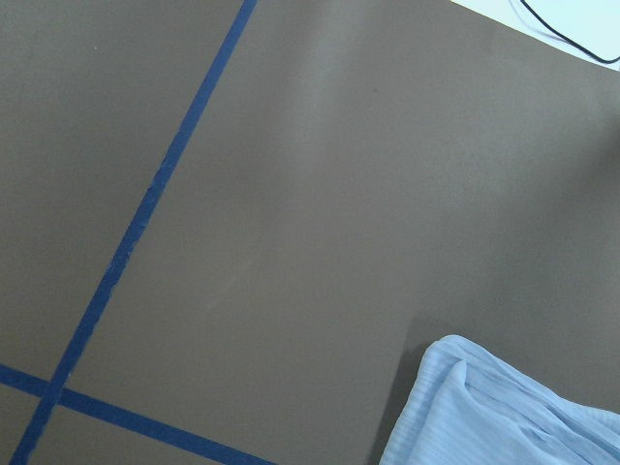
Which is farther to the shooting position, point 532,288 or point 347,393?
point 532,288

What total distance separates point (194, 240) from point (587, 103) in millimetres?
355

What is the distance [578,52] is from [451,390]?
18.70 inches

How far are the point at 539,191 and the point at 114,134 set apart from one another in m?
0.33

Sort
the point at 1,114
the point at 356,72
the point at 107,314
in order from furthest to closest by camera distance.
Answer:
the point at 356,72, the point at 1,114, the point at 107,314

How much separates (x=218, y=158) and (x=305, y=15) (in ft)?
0.48

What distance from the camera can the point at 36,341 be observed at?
0.27 metres

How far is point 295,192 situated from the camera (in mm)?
326

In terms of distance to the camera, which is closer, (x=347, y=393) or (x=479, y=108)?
(x=347, y=393)

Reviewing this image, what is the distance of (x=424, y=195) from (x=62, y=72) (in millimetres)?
278

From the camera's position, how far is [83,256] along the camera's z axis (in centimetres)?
29.0

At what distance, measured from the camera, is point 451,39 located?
15.20 inches

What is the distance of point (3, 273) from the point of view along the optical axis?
279 mm

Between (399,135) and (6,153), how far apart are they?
10.97 inches

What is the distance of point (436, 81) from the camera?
14.66 inches

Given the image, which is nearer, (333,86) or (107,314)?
(107,314)

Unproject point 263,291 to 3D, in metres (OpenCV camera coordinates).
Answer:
(-0.032, 0.038, 0.304)

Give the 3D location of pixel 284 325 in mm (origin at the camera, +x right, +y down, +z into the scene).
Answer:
(-17, 61, 301)

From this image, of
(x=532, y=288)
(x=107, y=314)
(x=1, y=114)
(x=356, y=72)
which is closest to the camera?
(x=107, y=314)

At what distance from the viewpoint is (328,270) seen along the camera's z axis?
1.034 ft

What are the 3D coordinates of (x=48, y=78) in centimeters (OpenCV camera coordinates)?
(-18.4, -11.0, 31.6)

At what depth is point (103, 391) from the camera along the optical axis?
0.27 m

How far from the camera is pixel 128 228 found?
0.30m
